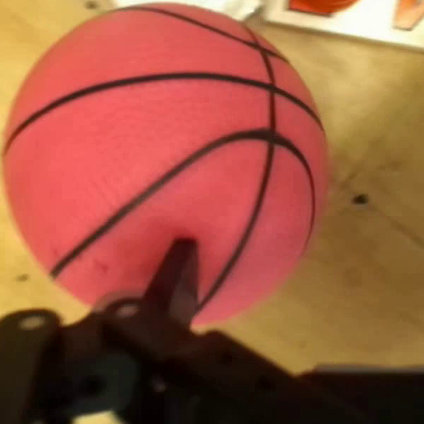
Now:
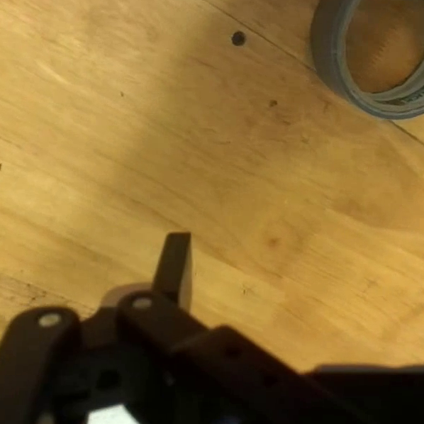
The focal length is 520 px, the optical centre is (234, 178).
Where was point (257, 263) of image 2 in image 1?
out of view
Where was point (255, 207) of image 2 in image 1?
out of view
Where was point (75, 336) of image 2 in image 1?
on the gripper
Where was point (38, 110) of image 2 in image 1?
hidden
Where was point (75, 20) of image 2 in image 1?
hidden
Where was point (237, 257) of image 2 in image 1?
out of view
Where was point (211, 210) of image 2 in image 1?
out of view
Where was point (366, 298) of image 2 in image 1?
out of view
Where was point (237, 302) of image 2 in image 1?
out of view
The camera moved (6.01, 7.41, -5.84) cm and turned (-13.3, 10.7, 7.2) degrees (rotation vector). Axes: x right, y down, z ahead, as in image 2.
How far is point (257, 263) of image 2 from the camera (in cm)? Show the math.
Same point in image 1: out of view, so can't triangulate
Depth ≈ 40.0 cm
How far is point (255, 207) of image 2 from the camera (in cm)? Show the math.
Same point in image 1: out of view, so can't triangulate
Depth ≈ 38.2 cm
